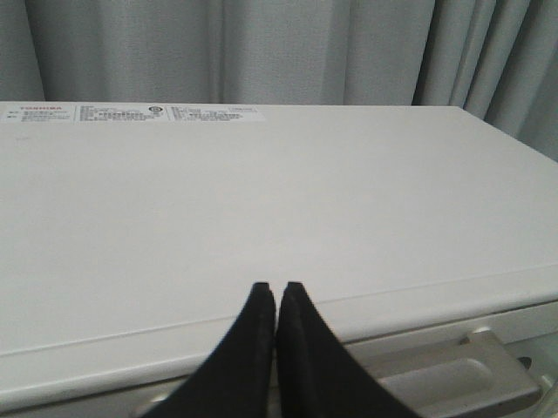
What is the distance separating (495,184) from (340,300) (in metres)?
0.170

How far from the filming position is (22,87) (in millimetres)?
350

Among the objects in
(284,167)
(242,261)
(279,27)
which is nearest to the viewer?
(242,261)

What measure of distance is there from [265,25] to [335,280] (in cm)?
27.1

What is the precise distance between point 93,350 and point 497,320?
15.6 centimetres

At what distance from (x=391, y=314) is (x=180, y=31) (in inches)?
12.17

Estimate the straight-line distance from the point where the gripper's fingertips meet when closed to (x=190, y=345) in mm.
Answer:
33

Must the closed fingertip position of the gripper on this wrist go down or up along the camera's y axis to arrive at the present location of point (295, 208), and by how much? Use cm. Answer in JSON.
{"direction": "up", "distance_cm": 2.4}

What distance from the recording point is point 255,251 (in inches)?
7.35

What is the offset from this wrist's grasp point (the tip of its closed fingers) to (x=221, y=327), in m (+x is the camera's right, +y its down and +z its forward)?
(-0.018, 0.011, 0.023)

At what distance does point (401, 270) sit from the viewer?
0.618ft

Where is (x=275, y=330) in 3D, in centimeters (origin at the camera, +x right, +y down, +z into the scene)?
(-0.1, 2.9, 9.1)

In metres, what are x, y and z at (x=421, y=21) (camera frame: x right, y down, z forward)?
(0.140, -0.168, 0.427)

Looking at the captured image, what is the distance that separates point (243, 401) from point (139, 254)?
0.123m

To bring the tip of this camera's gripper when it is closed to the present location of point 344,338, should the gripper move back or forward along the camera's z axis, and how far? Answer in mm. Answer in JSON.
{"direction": "forward", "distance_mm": 30}

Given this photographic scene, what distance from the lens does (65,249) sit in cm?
17.3

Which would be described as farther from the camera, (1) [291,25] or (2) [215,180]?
(1) [291,25]

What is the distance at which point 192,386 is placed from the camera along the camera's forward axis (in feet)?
0.222

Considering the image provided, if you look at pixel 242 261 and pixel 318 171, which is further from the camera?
pixel 318 171

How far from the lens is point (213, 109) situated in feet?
1.036

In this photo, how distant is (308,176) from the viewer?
255 mm

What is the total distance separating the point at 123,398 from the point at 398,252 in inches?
5.11

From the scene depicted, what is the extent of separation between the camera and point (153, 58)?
1.216 ft

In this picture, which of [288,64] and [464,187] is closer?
[464,187]

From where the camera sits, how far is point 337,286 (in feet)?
0.558

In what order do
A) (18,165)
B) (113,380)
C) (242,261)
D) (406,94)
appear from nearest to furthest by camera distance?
1. (113,380)
2. (242,261)
3. (18,165)
4. (406,94)

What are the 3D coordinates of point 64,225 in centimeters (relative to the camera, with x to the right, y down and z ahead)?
(-9.2, 1.4, 18.6)
